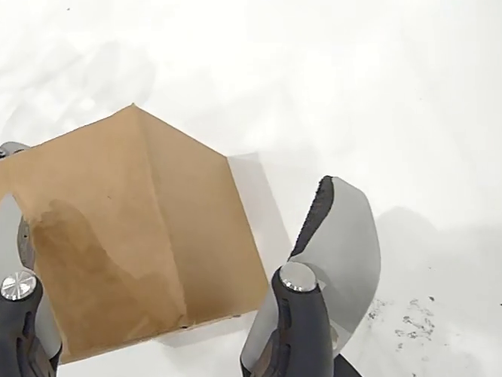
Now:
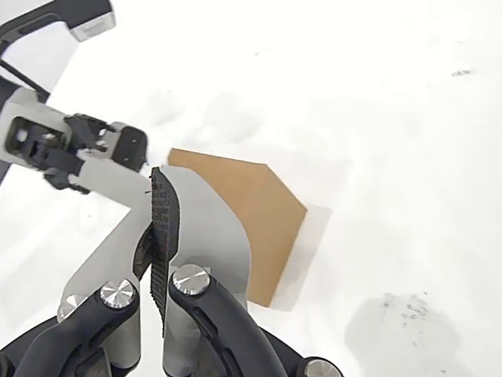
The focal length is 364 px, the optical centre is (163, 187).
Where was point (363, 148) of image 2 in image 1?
[335, 73]
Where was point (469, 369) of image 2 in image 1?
out of view
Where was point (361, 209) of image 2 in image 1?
[334, 170]
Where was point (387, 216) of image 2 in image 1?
[373, 178]
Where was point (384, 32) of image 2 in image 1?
out of view
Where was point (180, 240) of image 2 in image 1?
moved
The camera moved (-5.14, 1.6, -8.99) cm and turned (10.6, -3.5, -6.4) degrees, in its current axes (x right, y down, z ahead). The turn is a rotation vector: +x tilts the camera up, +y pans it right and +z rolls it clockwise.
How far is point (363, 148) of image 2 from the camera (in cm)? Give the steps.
Same point in image 1: (335, 73)
Lens distortion: too large to triangulate
Estimated depth: about 26.5 cm
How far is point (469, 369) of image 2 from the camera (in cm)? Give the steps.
Same point in image 1: out of view, so can't triangulate
Estimated depth: about 18.1 cm
